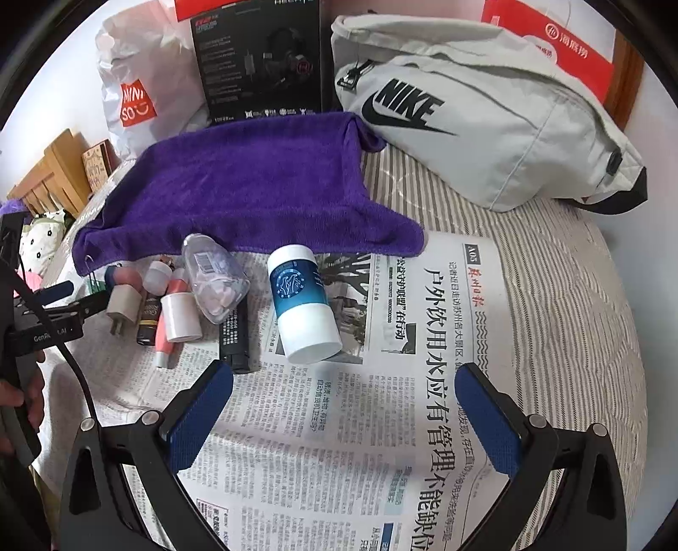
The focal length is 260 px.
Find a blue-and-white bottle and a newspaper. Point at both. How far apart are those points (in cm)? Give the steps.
Blue-and-white bottle: pixel (303, 303), depth: about 15.4 cm
Newspaper: pixel (348, 424), depth: about 14.4 cm
Gap in the image plane: about 7.9 cm
Depth gap = 15.4 - 14.4 = 1.0 cm
Straight-line distance = sqrt(gap in the image plane^2 + depth gap^2) = sqrt(7.9^2 + 1.0^2) = 8.0 cm
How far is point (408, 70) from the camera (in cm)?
22.2
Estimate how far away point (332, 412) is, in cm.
14.9
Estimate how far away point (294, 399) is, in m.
0.15
